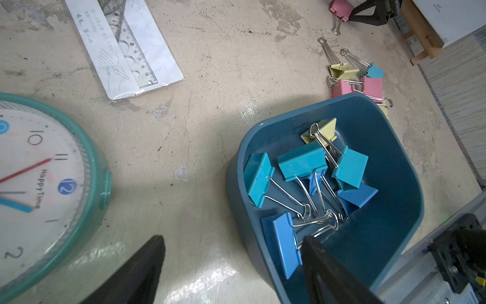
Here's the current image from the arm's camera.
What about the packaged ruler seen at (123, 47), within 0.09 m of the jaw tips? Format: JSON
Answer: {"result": false}
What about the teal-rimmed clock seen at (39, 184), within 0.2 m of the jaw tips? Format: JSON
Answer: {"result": true}
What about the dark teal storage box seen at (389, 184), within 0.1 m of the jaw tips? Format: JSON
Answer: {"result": false}
